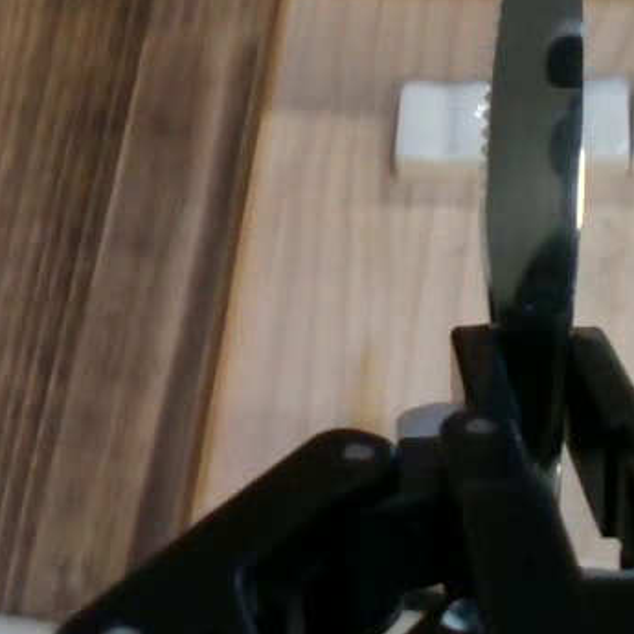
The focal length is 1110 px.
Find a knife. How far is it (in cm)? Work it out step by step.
Pixel: (537, 83)
Edge pixels: (489, 121), (581, 123)
Size in pixels = sqrt((581 - 489)^2 + (123 - 121)^2) = 92 px
Actual size ≈ 1.3 cm
Depth = focal length * actual size / size in pixels = 1110 * 1.3 / 92 = 15.7 cm
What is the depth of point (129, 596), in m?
0.105
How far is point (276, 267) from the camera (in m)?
0.522
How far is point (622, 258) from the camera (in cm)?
49.4
